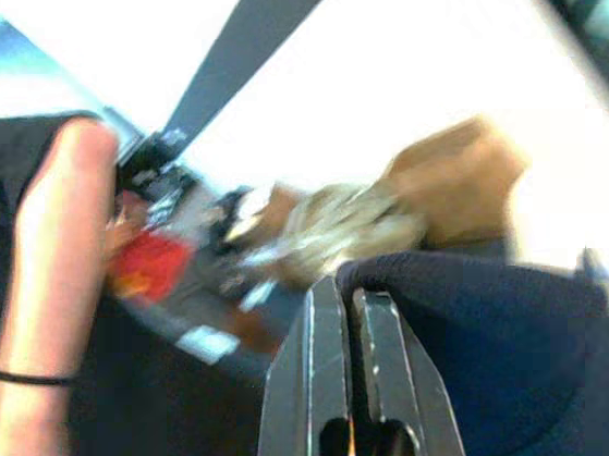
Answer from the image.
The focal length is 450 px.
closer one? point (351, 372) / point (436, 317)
Point (351, 372).
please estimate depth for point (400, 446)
0.064 m.
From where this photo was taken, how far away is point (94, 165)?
0.444 m.
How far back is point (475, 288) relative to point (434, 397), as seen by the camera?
0.026 m.
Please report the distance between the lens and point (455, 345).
0.098 m.
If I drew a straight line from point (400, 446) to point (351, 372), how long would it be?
0.013 m.
